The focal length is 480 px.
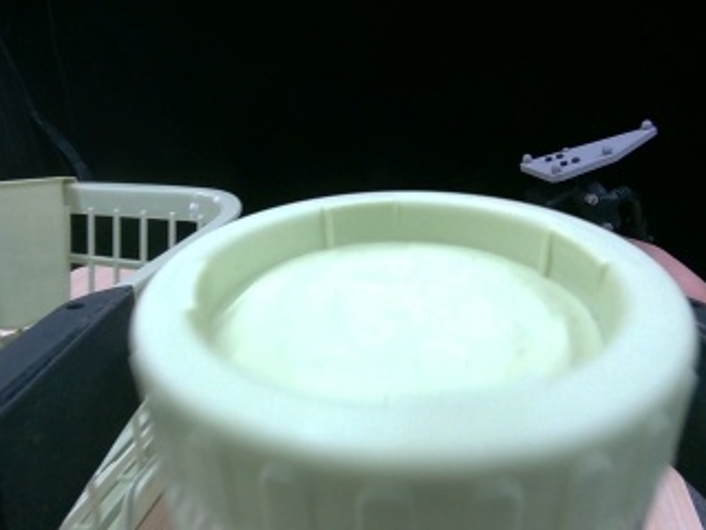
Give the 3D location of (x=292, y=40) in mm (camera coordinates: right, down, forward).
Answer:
(-127, -467, 986)

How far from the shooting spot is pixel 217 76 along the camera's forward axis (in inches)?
41.87

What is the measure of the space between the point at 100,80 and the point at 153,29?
20.8cm

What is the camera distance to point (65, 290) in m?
0.330

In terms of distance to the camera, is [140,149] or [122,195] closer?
[122,195]

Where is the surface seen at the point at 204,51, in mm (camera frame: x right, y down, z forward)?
(-335, -479, 1054)

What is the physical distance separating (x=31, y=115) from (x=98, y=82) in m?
0.225

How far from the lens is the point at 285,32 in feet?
3.232

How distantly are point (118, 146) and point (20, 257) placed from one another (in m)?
1.042

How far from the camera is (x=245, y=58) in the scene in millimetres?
1029

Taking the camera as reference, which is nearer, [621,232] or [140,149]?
[621,232]

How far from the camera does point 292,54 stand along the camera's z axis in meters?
0.994

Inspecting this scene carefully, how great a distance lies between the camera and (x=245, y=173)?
1118mm

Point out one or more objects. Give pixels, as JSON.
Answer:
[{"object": "lid", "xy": [413, 332]}]

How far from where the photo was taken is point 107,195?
1.071ft

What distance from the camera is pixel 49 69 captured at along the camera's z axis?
1.175 metres

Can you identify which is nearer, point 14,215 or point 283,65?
point 14,215

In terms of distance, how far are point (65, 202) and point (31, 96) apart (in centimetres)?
117.5
